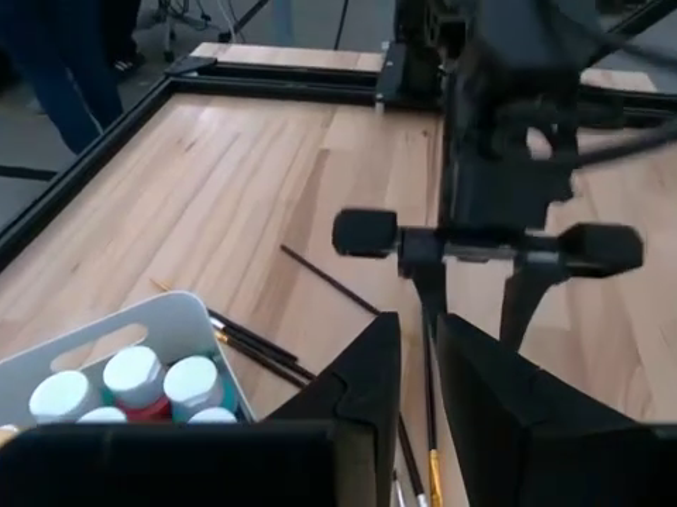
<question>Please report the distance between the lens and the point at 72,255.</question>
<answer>465 mm.</answer>
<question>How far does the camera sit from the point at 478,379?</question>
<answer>71 mm.</answer>
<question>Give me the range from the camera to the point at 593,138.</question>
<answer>573 mm.</answer>
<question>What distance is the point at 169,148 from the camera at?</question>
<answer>591 mm.</answer>
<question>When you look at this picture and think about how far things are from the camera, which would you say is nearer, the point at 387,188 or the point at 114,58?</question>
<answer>The point at 387,188.</answer>
